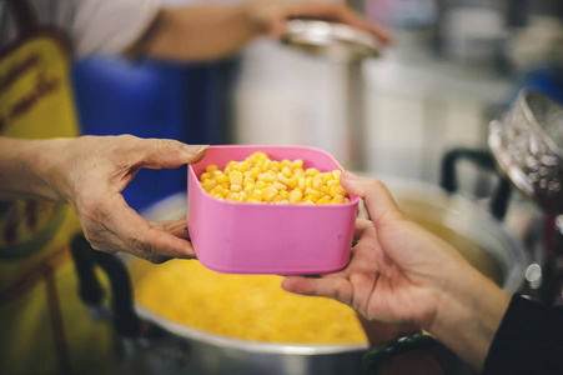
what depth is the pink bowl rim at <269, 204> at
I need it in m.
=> 0.519 m
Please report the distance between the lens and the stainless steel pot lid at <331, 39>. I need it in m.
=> 0.942 m
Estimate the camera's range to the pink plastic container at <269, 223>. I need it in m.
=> 0.527 m
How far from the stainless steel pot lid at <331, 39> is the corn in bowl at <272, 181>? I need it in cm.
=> 42.8 cm
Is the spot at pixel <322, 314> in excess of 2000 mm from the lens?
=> no
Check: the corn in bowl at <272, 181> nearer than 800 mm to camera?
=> yes
